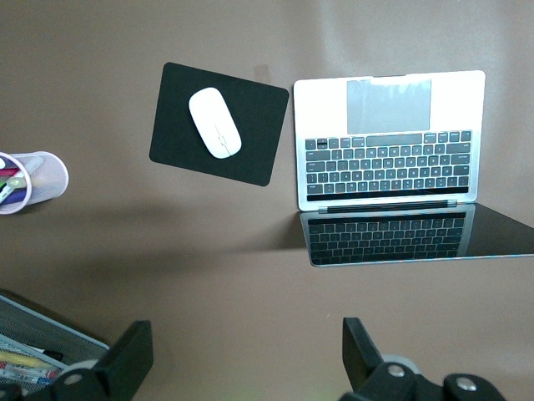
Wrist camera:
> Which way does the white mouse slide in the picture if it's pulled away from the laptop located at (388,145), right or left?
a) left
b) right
a) left
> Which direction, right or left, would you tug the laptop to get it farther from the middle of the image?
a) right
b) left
a) right
